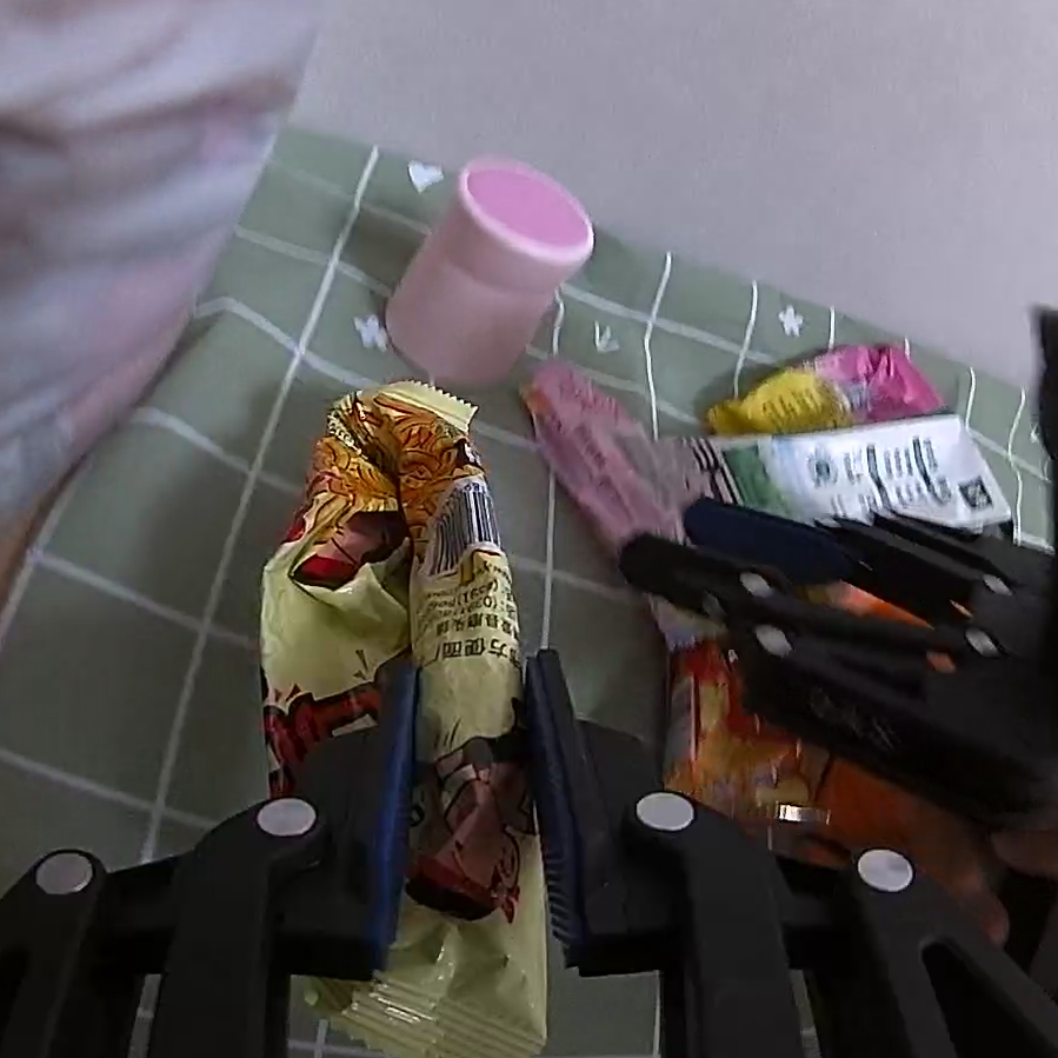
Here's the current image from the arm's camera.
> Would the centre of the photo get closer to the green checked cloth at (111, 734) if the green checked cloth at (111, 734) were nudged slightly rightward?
yes
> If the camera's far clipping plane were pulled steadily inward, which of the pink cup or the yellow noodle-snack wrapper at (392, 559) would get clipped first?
the pink cup
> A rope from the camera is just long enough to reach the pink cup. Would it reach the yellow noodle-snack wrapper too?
yes
